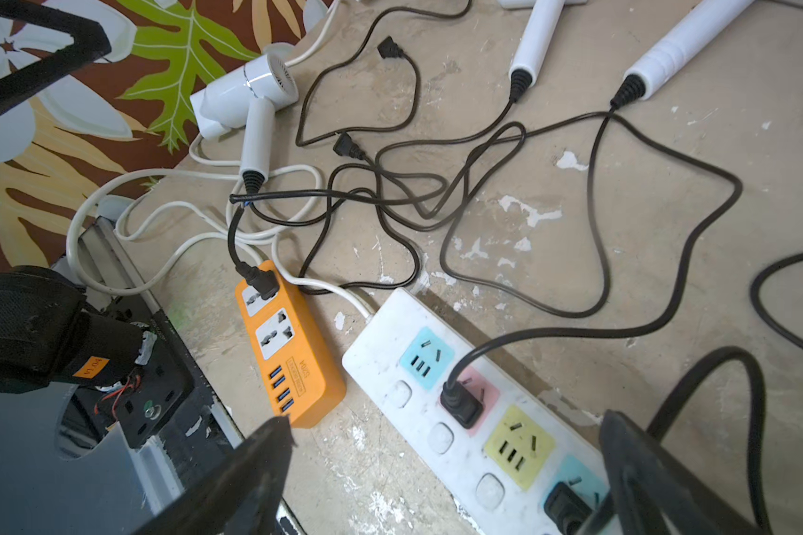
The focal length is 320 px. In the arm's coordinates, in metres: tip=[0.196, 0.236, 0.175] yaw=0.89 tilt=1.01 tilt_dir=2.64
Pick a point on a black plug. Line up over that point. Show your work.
Black plug: pixel (456, 398)
Where the gripper would land: (500, 443)
Error right in the picture ≈ -0.026 m
Error up in the picture ≈ 0.024 m
Picture right, in the arm's axes = (cos(yaw), sin(yaw)) = (cos(0.89), sin(0.89)) = (0.629, 0.777)
Picture up, in the arm's axes = (-sin(yaw), cos(yaw)) = (-0.777, 0.629)
Move = error right · picture right + error up · picture up = -0.026 · (0.629, 0.777) + 0.024 · (-0.777, 0.629) = (-0.035, -0.005) m
New position = tip + move = (0.196, 0.236) + (-0.035, -0.005) = (0.161, 0.231) m
Distance to move = √((-0.035)² + (-0.005)²) = 0.035 m
Lined up already (within 0.02 m)? 0.035 ≥ 0.02, so no
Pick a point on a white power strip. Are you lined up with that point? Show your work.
White power strip: pixel (500, 464)
Where the gripper would land: (500, 443)
Error right in the picture ≈ -0.001 m
Error up in the picture ≈ -0.011 m
Picture right, in the arm's axes = (cos(yaw), sin(yaw)) = (cos(0.89), sin(0.89)) = (0.629, 0.777)
Picture up, in the arm's axes = (-sin(yaw), cos(yaw)) = (-0.777, 0.629)
Move = error right · picture right + error up · picture up = -0.001 · (0.629, 0.777) + (-0.011) · (-0.777, 0.629) = (0.008, -0.008) m
New position = tip + move = (0.196, 0.236) + (0.008, -0.008) = (0.204, 0.228) m
Distance to move = √(0.008² + (-0.008)²) = 0.011 m
Lined up (within 0.02 m)? 0.011 < 0.02, so yes
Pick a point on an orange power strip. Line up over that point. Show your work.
Orange power strip: pixel (300, 370)
Where the gripper would land: (500, 443)
Error right in the picture ≈ -0.166 m
Error up in the picture ≈ 0.049 m
Picture right, in the arm's axes = (cos(yaw), sin(yaw)) = (cos(0.89), sin(0.89)) = (0.629, 0.777)
Picture up, in the arm's axes = (-sin(yaw), cos(yaw)) = (-0.777, 0.629)
Move = error right · picture right + error up · picture up = -0.166 · (0.629, 0.777) + 0.049 · (-0.777, 0.629) = (-0.142, -0.098) m
New position = tip + move = (0.196, 0.236) + (-0.142, -0.098) = (0.054, 0.138) m
Distance to move = √((-0.142)² + (-0.098)²) = 0.173 m
Lined up already (within 0.02 m)? 0.173 ≥ 0.02, so no
